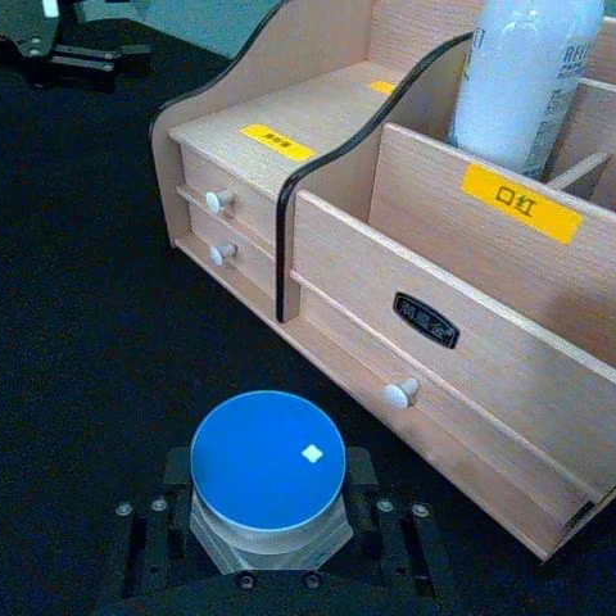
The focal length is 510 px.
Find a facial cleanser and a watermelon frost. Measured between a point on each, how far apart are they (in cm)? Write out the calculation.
Facial cleanser: at (517, 77), depth ≈ 19.6 cm
Watermelon frost: at (268, 462), depth ≈ 15.3 cm
Gap across the image ≈ 16.9 cm
Depth gap = 19.6 − 15.3 = 4.3 cm
Distance = √(gap across the image² + depth gap²) = √(16.9² + 4.3²) = 17.4 cm
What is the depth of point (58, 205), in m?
0.392
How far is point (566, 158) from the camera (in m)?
0.239
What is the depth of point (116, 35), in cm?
71.5
